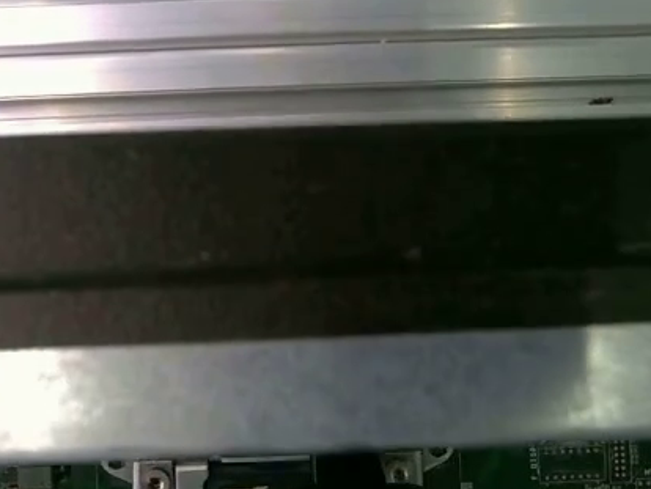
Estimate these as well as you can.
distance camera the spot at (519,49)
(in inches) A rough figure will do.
9in
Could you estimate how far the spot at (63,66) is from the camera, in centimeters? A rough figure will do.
21cm
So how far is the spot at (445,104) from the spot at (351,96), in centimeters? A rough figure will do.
3cm
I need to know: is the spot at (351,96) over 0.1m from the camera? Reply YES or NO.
YES
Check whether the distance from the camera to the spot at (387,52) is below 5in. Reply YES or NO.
NO
